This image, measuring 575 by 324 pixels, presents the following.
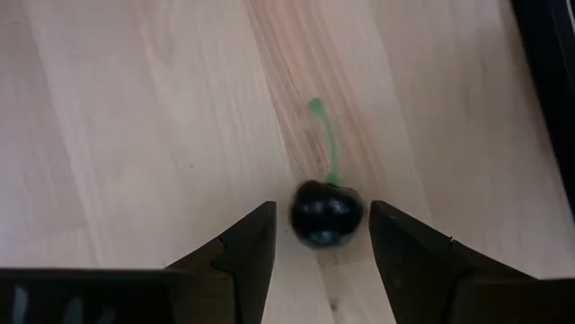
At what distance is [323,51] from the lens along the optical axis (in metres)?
0.12

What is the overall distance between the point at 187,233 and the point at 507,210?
128mm

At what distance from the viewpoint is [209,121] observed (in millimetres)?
120

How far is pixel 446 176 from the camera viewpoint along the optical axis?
0.369 ft

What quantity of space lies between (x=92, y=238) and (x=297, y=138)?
0.10 meters

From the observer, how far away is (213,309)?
5.4cm

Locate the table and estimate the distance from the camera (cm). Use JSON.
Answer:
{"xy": [135, 117], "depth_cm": 12.3}

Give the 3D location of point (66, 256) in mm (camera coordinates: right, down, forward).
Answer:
(-99, 40, 128)

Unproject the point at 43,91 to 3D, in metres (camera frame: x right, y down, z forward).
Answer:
(-0.109, -0.032, 0.127)

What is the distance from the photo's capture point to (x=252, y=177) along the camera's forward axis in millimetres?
119

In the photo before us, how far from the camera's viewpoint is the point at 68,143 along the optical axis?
0.415ft

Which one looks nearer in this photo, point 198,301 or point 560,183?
point 198,301

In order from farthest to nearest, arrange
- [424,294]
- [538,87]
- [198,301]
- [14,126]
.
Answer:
[14,126] > [538,87] > [424,294] > [198,301]

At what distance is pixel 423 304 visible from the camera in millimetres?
69

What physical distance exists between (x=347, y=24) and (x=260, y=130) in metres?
0.05

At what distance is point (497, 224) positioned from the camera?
11.1cm

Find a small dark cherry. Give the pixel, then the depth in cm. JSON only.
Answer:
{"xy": [327, 213], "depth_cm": 10.0}

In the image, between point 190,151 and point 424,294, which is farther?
point 190,151
